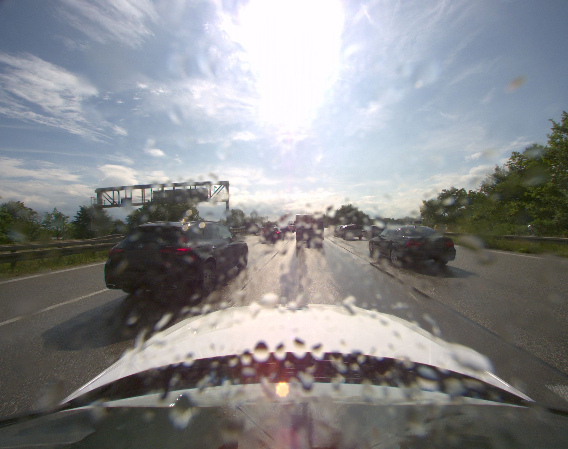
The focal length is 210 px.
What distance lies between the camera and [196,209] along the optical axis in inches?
2364

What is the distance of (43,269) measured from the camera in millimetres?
7649

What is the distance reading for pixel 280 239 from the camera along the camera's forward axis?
1846 cm

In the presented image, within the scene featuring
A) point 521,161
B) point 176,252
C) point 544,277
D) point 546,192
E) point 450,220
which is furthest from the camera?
point 450,220

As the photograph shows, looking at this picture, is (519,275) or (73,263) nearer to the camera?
(519,275)

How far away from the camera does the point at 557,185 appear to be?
511 inches

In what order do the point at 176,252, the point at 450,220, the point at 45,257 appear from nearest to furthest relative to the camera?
the point at 176,252 < the point at 45,257 < the point at 450,220

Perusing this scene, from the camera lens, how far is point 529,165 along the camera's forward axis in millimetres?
14661

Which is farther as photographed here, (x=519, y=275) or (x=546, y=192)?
(x=546, y=192)

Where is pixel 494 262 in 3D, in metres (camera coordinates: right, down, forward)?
(7.53, 1.43, 7.75)

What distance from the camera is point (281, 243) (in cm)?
1783

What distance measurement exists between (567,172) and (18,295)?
2439cm

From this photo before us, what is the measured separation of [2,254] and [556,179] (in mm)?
28010

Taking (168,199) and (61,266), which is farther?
(168,199)

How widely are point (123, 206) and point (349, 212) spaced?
63427 mm

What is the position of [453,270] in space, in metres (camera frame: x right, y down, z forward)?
(5.12, 1.45, 6.60)

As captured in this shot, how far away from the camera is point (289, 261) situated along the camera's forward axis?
28.7 feet

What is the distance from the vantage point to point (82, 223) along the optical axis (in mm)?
41932

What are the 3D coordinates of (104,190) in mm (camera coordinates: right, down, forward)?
(-27446, -4795, 31771)

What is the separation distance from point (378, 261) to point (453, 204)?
29.8 metres

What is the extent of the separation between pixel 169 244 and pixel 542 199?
22.1 m

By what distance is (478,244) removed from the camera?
551 inches

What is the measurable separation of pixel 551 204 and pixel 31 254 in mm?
28110
